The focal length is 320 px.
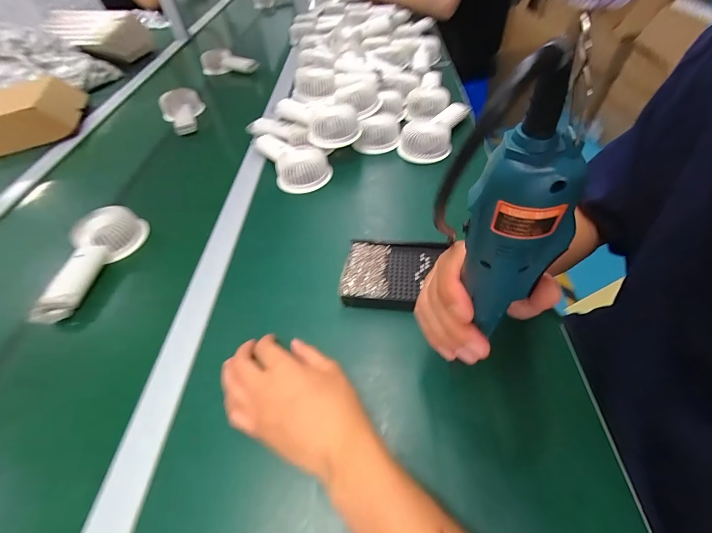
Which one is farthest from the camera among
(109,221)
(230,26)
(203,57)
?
(230,26)

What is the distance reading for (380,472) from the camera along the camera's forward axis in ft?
0.763

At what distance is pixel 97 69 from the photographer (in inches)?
32.74

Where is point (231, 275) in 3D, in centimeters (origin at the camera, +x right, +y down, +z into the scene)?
(-16.3, 1.2, 41.6)

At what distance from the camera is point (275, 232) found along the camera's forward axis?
0.455 m

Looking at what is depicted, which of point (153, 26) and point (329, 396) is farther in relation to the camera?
point (153, 26)

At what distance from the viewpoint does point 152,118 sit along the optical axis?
37.57 inches

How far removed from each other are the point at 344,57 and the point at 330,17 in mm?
445

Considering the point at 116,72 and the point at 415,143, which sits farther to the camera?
the point at 116,72

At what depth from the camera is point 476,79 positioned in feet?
4.074

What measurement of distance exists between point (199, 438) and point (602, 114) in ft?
6.688

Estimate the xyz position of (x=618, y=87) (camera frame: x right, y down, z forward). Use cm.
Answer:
(121.9, -83.3, 147.5)

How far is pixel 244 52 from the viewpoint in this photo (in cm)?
159.4

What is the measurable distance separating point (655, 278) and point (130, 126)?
1230 millimetres

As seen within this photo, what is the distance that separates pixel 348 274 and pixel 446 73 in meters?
0.685

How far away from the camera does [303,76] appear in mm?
600

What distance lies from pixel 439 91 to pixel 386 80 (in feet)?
0.378

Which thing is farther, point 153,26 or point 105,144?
point 153,26

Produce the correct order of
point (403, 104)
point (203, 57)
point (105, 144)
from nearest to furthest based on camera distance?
1. point (403, 104)
2. point (203, 57)
3. point (105, 144)

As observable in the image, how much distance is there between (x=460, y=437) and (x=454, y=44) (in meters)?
1.214

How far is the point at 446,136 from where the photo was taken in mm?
525

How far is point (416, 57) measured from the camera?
75.9 centimetres

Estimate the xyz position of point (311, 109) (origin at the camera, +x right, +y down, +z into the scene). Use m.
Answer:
(-0.075, -0.266, 0.537)
